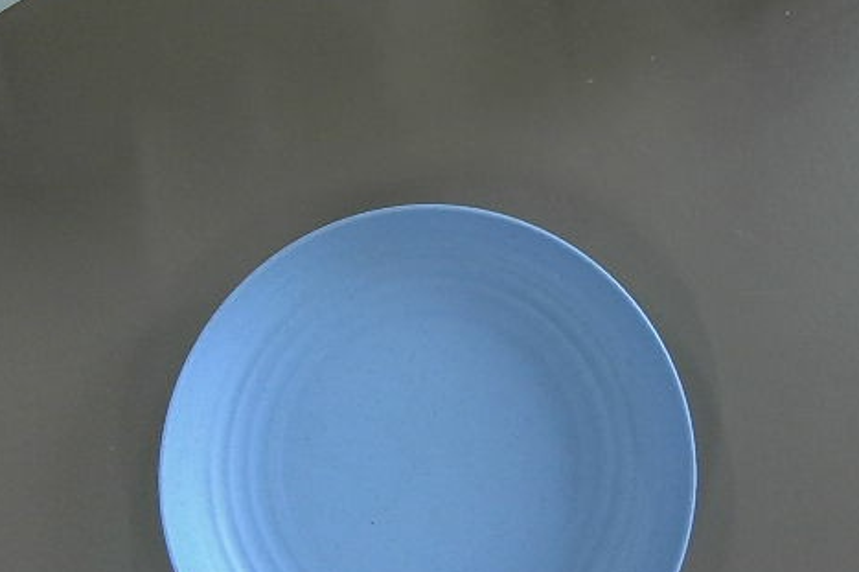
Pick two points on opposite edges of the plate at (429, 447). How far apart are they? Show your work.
Real size ≈ 22.6 cm
Edge pixels: (160, 445), (696, 445)
Size in the image = 696 - 160 = 536 px
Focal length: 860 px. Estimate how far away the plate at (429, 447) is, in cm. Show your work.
Depth = focal length * real size / size in the image = 860 * 22.6 / 536 = 36.3 cm
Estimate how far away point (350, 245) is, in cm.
37.6
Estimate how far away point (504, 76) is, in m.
0.402
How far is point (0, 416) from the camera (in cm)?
38.2
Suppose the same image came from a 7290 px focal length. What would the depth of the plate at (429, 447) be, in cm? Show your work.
Depth = focal length * real size / size in the image = 7290 * 22.6 / 536 = 307.4 cm
